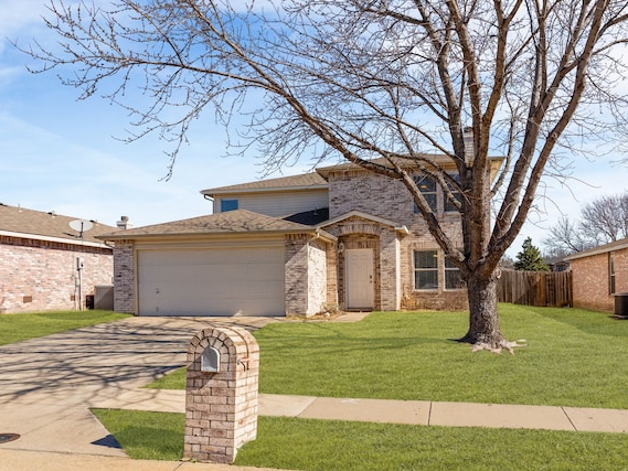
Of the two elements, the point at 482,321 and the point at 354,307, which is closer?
the point at 482,321

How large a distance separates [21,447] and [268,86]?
6.71 meters

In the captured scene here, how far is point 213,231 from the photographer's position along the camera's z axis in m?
18.6

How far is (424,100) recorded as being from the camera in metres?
11.6

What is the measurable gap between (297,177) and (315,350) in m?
16.2

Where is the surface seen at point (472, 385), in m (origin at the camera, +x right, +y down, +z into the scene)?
(2.26, 2.13, 8.19)

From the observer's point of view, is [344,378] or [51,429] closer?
[51,429]

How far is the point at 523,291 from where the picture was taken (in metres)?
27.3

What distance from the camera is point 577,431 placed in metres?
5.86

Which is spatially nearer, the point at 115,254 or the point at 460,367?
the point at 460,367

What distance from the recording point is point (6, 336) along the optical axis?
14312 mm

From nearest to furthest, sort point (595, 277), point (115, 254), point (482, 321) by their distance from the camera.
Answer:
point (482, 321)
point (115, 254)
point (595, 277)

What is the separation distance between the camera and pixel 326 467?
5011 millimetres

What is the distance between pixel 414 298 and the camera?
21.8 metres

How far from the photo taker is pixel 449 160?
21.1 meters

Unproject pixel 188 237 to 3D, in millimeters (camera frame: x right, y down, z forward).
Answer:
(-4111, 73, 18991)

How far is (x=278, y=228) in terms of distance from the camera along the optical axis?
18052 millimetres

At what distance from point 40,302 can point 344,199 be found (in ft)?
39.2

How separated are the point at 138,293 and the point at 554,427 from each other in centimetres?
1582

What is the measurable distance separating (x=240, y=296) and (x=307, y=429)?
1276 centimetres

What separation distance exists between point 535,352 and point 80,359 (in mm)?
8729

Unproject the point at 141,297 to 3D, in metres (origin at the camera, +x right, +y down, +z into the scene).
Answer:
(-5.77, 2.07, 19.49)

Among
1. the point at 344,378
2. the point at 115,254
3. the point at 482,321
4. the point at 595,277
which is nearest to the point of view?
the point at 344,378
